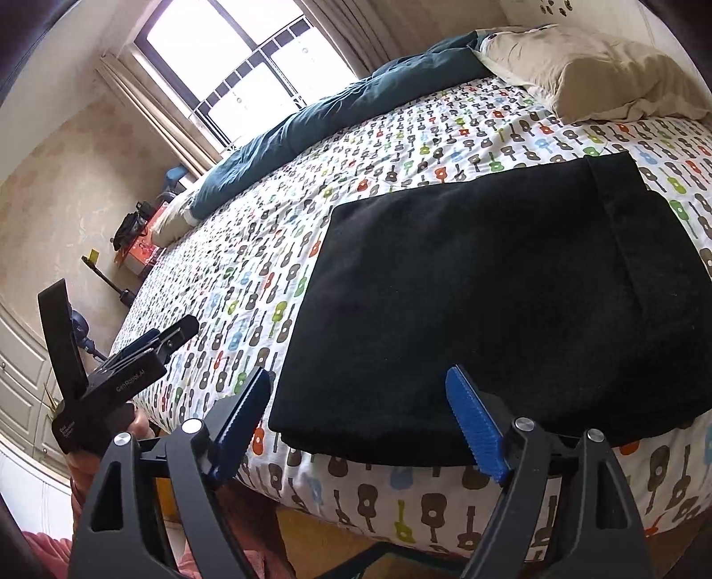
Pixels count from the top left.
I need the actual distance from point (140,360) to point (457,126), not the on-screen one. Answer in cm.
54 cm
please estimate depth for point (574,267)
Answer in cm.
12 cm
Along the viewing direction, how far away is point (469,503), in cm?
12 cm
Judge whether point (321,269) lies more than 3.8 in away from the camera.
yep
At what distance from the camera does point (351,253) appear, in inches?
8 in
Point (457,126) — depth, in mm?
397 mm
